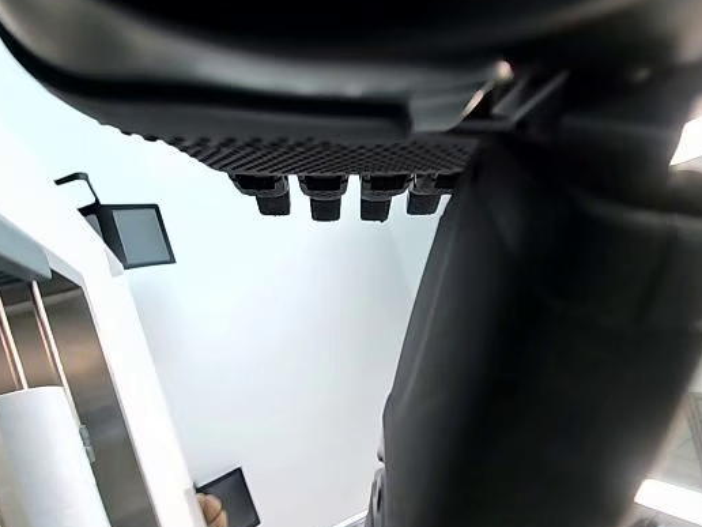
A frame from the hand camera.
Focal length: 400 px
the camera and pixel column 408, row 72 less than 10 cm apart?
yes

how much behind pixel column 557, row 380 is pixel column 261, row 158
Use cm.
2.6 cm farther.

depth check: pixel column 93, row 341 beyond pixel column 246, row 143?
yes

